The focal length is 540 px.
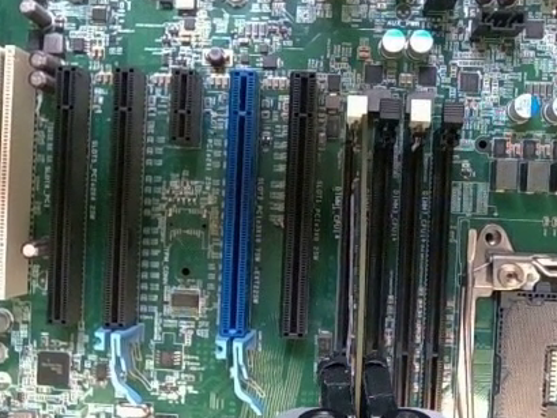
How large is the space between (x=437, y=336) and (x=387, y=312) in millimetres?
19

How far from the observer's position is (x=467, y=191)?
0.183 m

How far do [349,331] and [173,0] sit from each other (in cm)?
13.3

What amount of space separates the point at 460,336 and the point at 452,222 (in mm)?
40

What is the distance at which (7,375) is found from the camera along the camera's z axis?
0.198 m

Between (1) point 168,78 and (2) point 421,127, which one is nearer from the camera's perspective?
(2) point 421,127

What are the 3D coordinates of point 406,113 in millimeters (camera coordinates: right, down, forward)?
(44, -33, 182)

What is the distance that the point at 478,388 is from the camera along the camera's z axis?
0.589 feet

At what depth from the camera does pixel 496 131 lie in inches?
7.19

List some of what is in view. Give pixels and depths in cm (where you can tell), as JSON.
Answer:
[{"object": "green board", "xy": [202, 29], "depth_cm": 19.4}, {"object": "ram", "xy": [357, 233]}]

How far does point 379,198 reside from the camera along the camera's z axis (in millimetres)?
183

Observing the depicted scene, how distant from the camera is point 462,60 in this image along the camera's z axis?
0.606 ft

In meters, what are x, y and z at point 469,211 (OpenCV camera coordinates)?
(0.066, 0.001, 0.183)

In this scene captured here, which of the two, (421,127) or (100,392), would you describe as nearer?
(421,127)

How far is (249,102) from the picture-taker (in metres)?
0.182

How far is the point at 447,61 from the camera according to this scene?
0.608 ft
